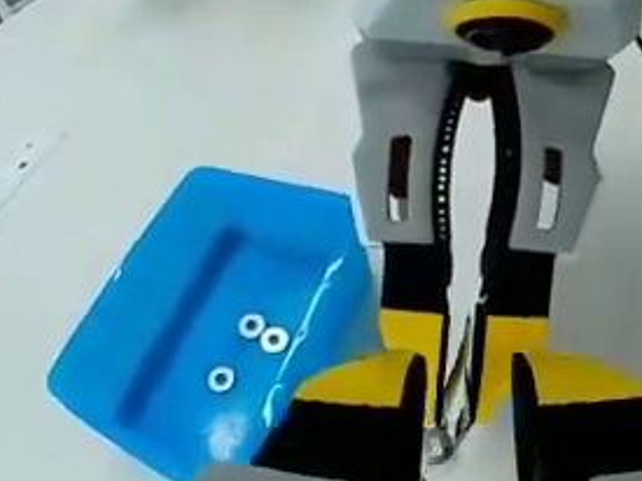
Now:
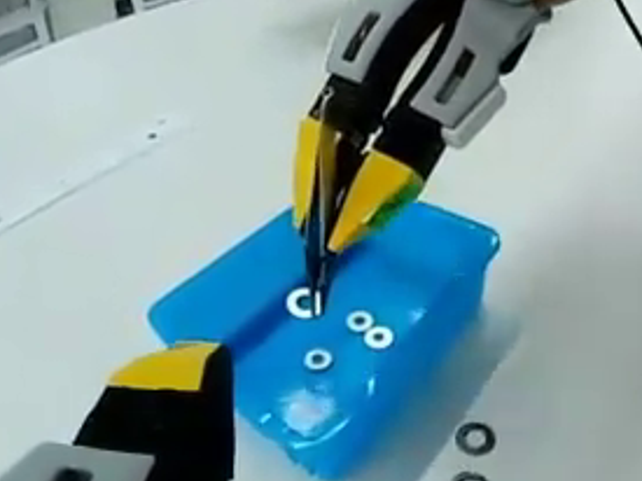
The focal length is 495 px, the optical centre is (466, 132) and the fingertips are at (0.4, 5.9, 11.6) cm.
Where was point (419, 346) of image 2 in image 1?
[317, 340]
